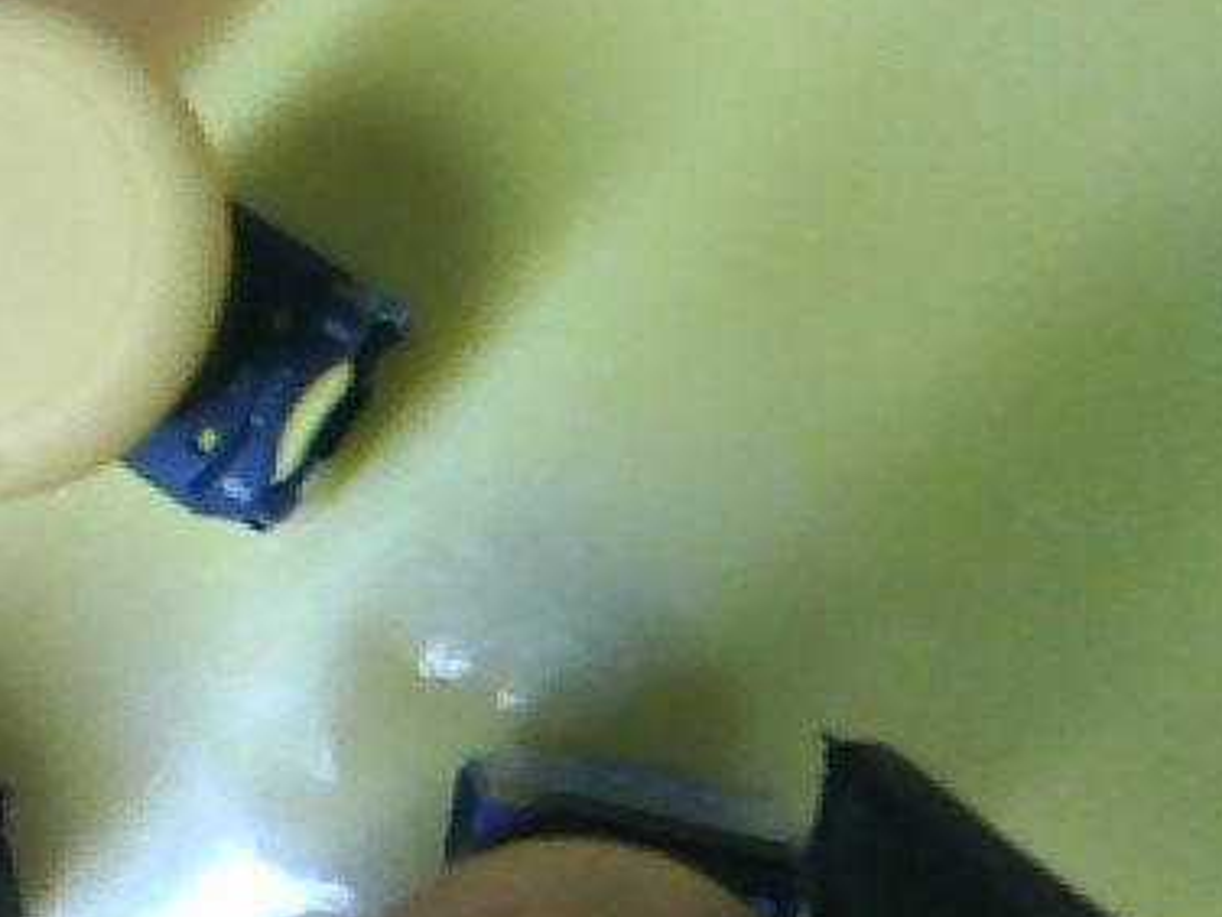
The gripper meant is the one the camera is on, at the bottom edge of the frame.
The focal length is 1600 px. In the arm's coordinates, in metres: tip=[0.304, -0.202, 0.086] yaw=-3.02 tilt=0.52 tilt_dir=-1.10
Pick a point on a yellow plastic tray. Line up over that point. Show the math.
Yellow plastic tray: pixel (882, 134)
Where the gripper would land: (440, 886)
Gap right in the image ≈ 0.040 m
Gap up in the image ≈ 0.075 m
Image right, in the arm's axes = (cos(yaw), sin(yaw)) = (cos(-3.02), sin(-3.02)) = (-0.993, -0.121)
Image up, in the arm's axes = (-sin(yaw), cos(yaw)) = (0.121, -0.993)
Move = gap right × image right + gap up × image up = 0.040 × (-0.993, -0.121) + 0.075 × (0.121, -0.993) = (-0.031, -0.079) m
Target = tip + move = (0.304, -0.202) + (-0.031, -0.079) = (0.273, -0.281) m
Length of the move = √((-0.031)² + (-0.079)²) = 0.085 m
Lined up to begin with (within 0.02 m)? 0.085 ≥ 0.02, so no
